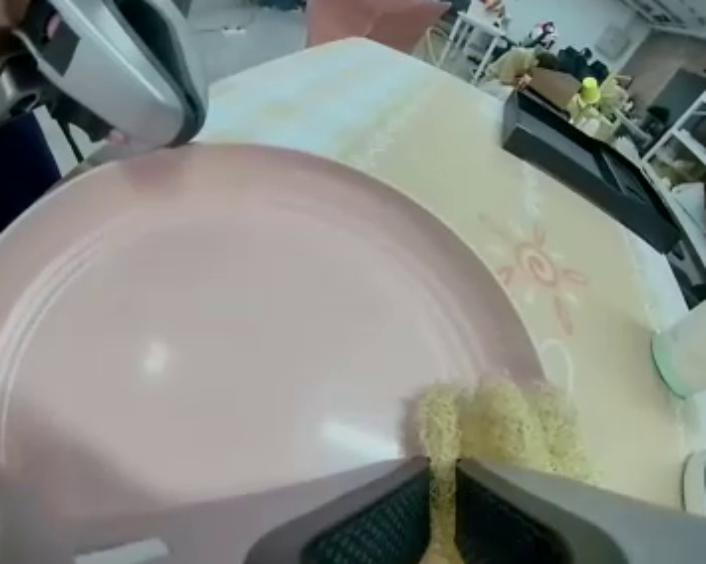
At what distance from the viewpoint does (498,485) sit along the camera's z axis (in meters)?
0.070

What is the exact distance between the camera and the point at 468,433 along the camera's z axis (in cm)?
10.3

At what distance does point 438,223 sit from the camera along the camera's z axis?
14.7 centimetres

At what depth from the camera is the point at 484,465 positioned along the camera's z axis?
84 mm

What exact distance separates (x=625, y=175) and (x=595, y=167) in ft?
0.214

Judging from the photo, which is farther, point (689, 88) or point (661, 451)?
point (689, 88)

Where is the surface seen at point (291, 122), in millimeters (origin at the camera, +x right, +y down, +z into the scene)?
(-56, -133, 249)

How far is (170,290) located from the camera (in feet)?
0.445

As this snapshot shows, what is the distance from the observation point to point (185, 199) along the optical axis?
157mm

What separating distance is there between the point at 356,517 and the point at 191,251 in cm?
13.7

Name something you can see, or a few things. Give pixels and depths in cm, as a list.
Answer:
- pink plate [197, 330]: 12.8 cm
- yellow sponge [504, 425]: 9.7 cm

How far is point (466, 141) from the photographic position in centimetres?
30.1

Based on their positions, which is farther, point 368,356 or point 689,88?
point 689,88

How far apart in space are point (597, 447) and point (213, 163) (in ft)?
0.868

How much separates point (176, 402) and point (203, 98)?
0.453 feet

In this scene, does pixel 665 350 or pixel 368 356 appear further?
pixel 665 350

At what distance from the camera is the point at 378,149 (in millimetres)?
247

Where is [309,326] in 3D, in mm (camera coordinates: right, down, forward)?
(-20, 20, 137)
